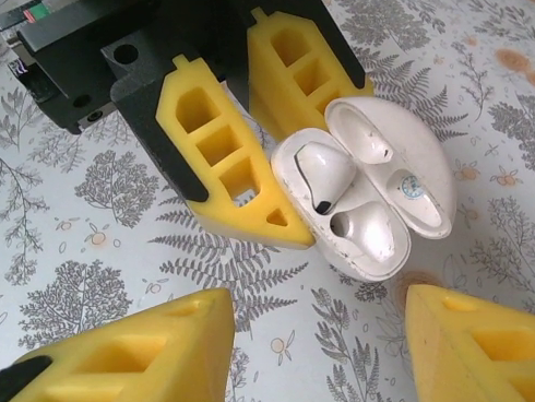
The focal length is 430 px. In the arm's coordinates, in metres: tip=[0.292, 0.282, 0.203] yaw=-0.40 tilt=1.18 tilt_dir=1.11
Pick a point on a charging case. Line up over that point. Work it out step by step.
Charging case: pixel (401, 193)
Going straight down, the gripper lands: below the image
Gap right in the image ≈ 0.023 m
Gap up in the image ≈ 0.033 m
Image right, in the arm's axes = (cos(yaw), sin(yaw)) = (cos(-0.40), sin(-0.40)) = (0.921, -0.389)
Image up, in the arm's axes = (-sin(yaw), cos(yaw)) = (0.389, 0.921)
Move = gap right × image right + gap up × image up = 0.023 × (0.921, -0.389) + 0.033 × (0.389, 0.921) = (0.034, 0.021) m
New position = tip + move = (0.292, 0.282) + (0.034, 0.021) = (0.326, 0.303) m
Distance to move = √(0.034² + 0.021²) = 0.040 m
Lined up to begin with (within 0.02 m)? 0.040 ≥ 0.02, so no
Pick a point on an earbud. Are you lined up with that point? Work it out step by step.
Earbud: pixel (328, 169)
Going straight down, the gripper lands: below the image
Gap right in the image ≈ 0.002 m
Gap up in the image ≈ 0.036 m
Image right, in the arm's axes = (cos(yaw), sin(yaw)) = (cos(-0.40), sin(-0.40)) = (0.921, -0.389)
Image up, in the arm's axes = (-sin(yaw), cos(yaw)) = (0.389, 0.921)
Move = gap right × image right + gap up × image up = 0.002 × (0.921, -0.389) + 0.036 × (0.389, 0.921) = (0.016, 0.032) m
New position = tip + move = (0.292, 0.282) + (0.016, 0.032) = (0.308, 0.314) m
Distance to move = √(0.016² + 0.032²) = 0.036 m
Lined up (within 0.02 m)? 0.036 ≥ 0.02, so no
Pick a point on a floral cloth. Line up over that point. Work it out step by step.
Floral cloth: pixel (80, 238)
Going straight down, the gripper lands: below the image
Gap right in the image ≈ -0.138 m
Gap up in the image ≈ 0.114 m
Image right, in the arm's axes = (cos(yaw), sin(yaw)) = (cos(-0.40), sin(-0.40)) = (0.921, -0.389)
Image up, in the arm's axes = (-sin(yaw), cos(yaw)) = (0.389, 0.921)
Move = gap right × image right + gap up × image up = -0.138 × (0.921, -0.389) + 0.114 × (0.389, 0.921) = (-0.083, 0.159) m
New position = tip + move = (0.292, 0.282) + (-0.083, 0.159) = (0.209, 0.441) m
Distance to move = √((-0.083)² + 0.159²) = 0.179 m
Lined up to begin with (within 0.02 m)? 0.179 ≥ 0.02, so no
